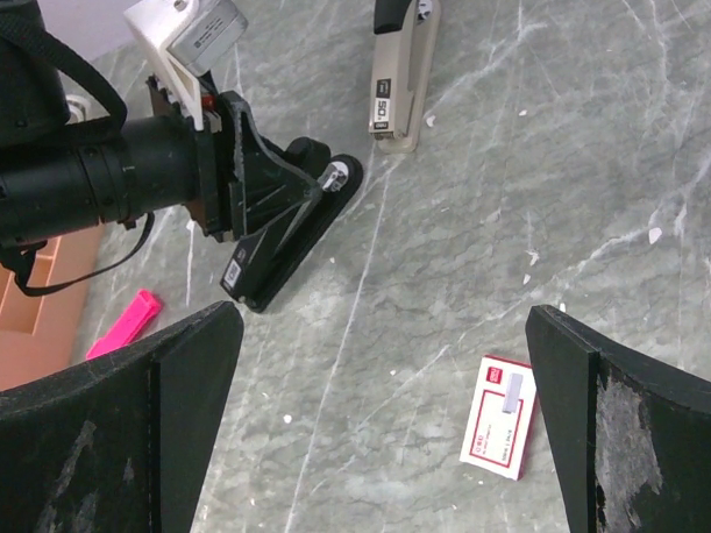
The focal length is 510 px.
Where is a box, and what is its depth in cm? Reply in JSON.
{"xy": [504, 399], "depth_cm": 32.3}
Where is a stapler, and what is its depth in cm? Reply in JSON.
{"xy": [409, 9], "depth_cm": 40.2}
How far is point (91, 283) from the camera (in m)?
0.547
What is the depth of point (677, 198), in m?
0.324
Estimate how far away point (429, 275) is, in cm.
38.1
